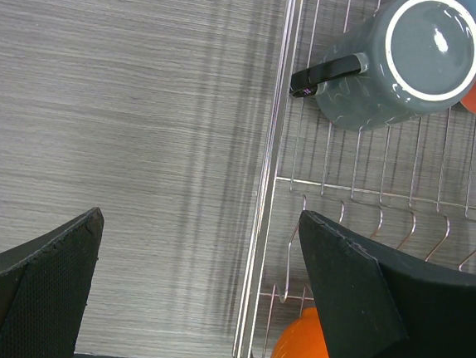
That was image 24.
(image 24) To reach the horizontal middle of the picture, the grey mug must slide left.
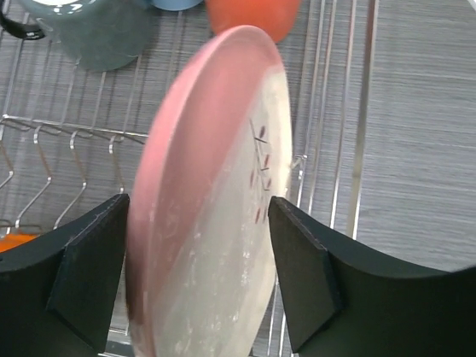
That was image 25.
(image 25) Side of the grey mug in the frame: left.
